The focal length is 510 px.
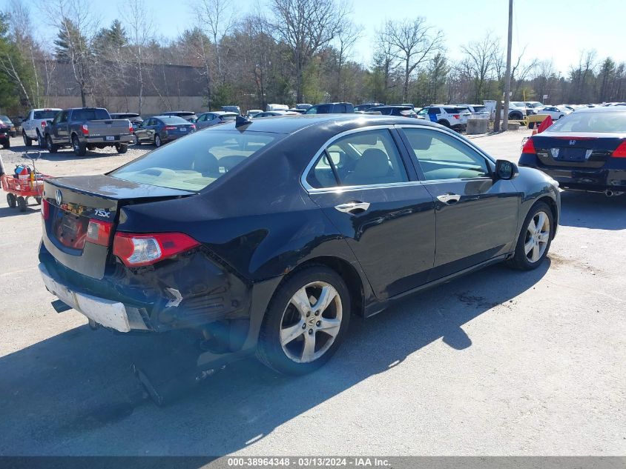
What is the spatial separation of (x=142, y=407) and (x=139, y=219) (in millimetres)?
1185

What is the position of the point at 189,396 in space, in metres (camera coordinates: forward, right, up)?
(3.23, -0.78, -1.03)

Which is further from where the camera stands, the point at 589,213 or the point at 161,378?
the point at 589,213

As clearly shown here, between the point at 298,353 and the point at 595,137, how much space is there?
681cm

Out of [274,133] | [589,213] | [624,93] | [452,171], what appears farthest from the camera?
[624,93]

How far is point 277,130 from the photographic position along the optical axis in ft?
12.1

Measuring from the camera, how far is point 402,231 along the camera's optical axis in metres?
3.83

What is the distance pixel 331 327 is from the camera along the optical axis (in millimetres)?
3524

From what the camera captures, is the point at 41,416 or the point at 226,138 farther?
the point at 226,138

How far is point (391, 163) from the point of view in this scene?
3989 millimetres

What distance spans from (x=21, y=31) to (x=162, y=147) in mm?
52425

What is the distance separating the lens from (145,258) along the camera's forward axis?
109 inches

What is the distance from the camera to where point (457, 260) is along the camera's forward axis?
4388 millimetres

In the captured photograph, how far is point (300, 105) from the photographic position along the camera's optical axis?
41.1m

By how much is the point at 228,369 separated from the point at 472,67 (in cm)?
6522

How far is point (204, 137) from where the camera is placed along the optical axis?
4.07 metres

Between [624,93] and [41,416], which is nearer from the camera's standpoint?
[41,416]

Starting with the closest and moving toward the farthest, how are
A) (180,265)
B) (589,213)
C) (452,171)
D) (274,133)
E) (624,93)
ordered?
(180,265) < (274,133) < (452,171) < (589,213) < (624,93)

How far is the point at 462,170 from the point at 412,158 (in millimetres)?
733

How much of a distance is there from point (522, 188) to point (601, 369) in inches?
80.5

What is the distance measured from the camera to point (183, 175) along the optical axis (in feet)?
11.5

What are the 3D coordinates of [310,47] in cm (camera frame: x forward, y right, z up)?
(5556, -28, 2040)

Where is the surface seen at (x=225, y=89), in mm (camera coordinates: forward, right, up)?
(51181, -8839, 14620)
